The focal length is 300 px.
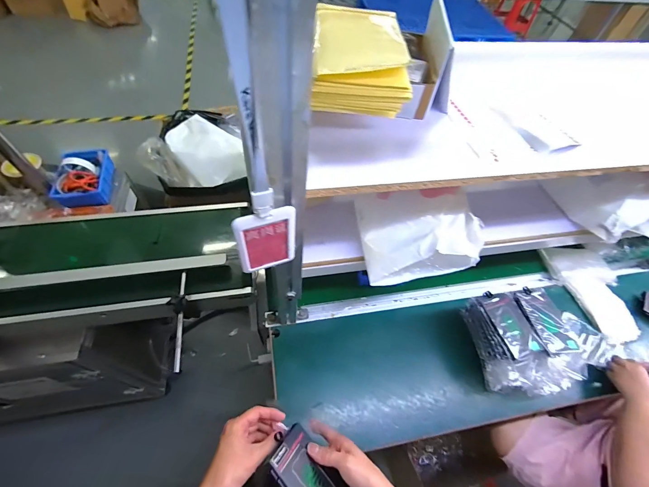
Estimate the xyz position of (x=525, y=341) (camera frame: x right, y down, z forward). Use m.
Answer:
(0.426, 0.208, 0.644)

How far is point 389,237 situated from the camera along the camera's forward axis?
57.5 cm

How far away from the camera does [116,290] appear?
801 mm

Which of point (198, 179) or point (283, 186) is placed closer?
point (283, 186)

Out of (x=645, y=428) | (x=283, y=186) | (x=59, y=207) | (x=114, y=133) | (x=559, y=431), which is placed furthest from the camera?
(x=114, y=133)

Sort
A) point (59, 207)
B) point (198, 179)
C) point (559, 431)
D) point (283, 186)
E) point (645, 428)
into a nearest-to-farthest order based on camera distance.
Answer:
1. point (283, 186)
2. point (645, 428)
3. point (559, 431)
4. point (59, 207)
5. point (198, 179)

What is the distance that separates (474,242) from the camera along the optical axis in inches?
23.10

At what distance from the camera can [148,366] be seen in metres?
1.119

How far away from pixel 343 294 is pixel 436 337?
0.272 m

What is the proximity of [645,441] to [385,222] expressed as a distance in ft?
2.261

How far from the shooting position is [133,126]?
2132 mm

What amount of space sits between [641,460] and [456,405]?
33.8 cm

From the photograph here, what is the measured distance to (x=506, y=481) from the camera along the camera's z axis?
40.87 inches

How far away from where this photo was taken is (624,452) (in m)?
0.629

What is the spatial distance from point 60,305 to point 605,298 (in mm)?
1427

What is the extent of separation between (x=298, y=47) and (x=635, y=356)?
107.0 cm

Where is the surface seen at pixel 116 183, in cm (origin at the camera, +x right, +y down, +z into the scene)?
(-67.1, -19.5, 97.8)

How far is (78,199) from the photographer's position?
0.894m

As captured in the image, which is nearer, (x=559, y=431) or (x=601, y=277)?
(x=559, y=431)

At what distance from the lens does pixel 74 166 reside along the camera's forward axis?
0.933 meters

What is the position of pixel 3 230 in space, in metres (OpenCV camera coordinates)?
(-0.851, -0.035, 0.804)

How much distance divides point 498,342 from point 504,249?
0.227m
